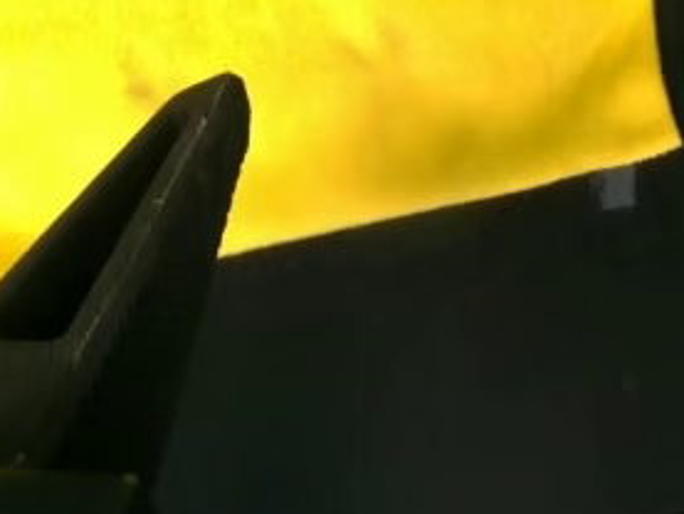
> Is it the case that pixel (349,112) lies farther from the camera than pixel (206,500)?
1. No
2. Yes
1
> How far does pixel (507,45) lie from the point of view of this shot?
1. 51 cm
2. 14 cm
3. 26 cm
3
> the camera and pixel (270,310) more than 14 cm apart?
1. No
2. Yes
2
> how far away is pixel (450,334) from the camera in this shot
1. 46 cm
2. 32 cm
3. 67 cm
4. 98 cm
2
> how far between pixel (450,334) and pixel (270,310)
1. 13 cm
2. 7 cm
2
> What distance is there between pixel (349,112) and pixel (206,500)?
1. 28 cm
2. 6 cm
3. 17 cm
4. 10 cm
3
